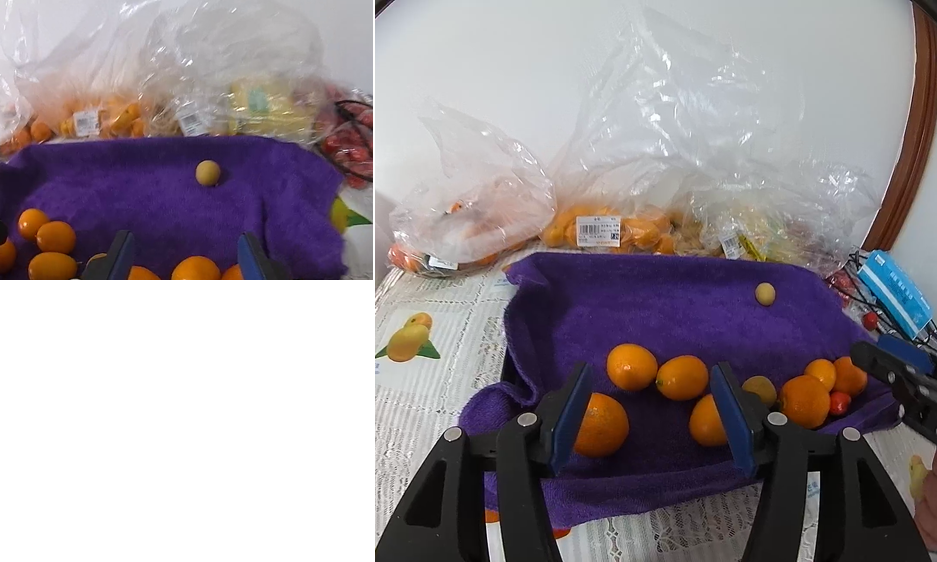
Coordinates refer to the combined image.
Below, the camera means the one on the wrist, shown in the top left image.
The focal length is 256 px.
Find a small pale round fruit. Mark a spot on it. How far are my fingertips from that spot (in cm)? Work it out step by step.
Where the fingertips would meet: pixel (188, 241), depth ≈ 12.9 cm
Small pale round fruit: pixel (207, 173), depth ≈ 24.7 cm
Forward = object depth − fingertip depth = 24.7 − 12.9 = 11.8 cm
Right of the fingertips ≈ 1.9 cm
Down from the fingertips ≈ -3.5 cm
Distance = √(forward² + right² + down²) = √(11.8² + 1.9² + (-3.5)²) = 12.5 cm
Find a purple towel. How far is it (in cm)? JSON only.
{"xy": [140, 189], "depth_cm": 26.3}
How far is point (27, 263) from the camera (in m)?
0.20
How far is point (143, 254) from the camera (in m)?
0.20
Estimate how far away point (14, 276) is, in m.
0.19
